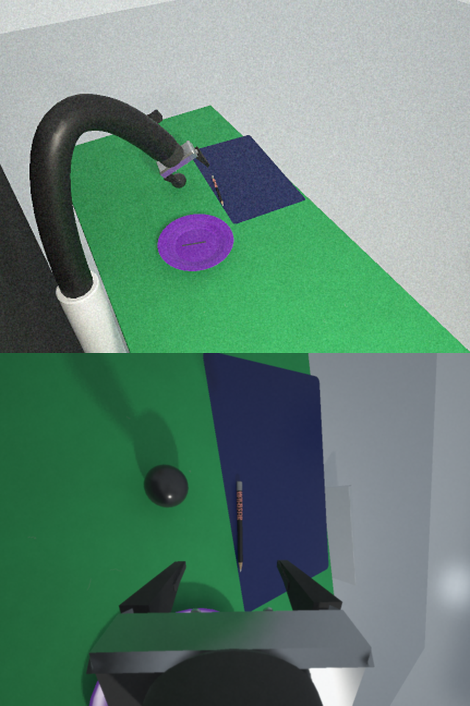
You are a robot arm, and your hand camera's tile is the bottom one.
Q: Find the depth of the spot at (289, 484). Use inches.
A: 11.9 inches.
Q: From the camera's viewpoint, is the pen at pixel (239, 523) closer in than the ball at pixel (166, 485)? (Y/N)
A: N.
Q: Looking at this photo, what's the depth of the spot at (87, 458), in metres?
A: 0.171 metres.
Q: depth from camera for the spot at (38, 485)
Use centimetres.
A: 15.6 centimetres.
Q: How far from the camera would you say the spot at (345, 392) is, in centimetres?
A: 177.0 centimetres.
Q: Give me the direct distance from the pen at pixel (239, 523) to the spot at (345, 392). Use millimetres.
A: 2257 millimetres.
